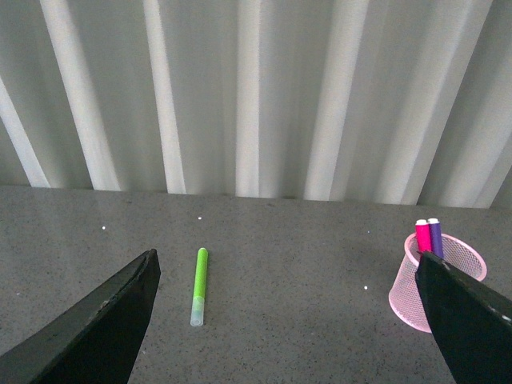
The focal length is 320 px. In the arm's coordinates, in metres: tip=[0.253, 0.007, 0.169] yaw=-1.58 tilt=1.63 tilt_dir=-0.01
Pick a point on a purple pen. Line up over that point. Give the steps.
Purple pen: pixel (434, 226)
Where the gripper would land: below the image
Error right in the image ~ 0.207 m
Error up in the image ~ 0.238 m
Image right, in the arm's axes = (cos(yaw), sin(yaw)) = (cos(-1.58), sin(-1.58)) = (-0.009, -1.000)
Image up, in the arm's axes = (-sin(yaw), cos(yaw)) = (1.000, -0.009)
Move = error right * image right + error up * image up = 0.207 * (-0.009, -1.000) + 0.238 * (1.000, -0.009) = (0.236, -0.209) m
New position = tip + move = (0.253, 0.007) + (0.236, -0.209) = (0.489, -0.202) m
Length of the move = sqrt(0.236**2 + (-0.209)**2) = 0.315 m
Lined up already (within 0.02 m)? 0.315 >= 0.02, so no
